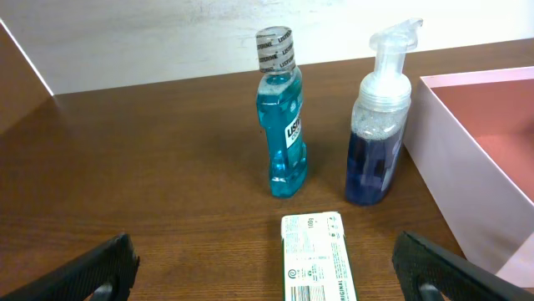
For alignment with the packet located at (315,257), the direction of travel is right.
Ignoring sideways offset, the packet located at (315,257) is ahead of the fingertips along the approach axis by 9.9 cm.
